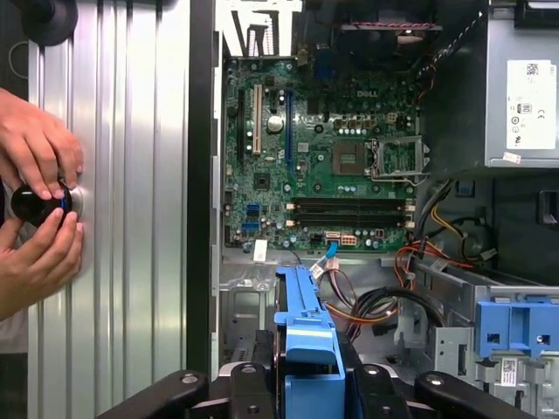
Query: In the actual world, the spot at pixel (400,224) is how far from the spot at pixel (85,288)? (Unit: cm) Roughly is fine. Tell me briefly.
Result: roughly 43 cm
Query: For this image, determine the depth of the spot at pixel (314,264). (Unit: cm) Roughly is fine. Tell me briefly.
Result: Maybe 45 cm.
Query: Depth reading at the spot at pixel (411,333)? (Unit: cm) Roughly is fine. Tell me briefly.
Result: Somewhere near 40 cm.
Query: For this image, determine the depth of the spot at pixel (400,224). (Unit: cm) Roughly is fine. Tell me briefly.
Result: Somewhere near 44 cm.
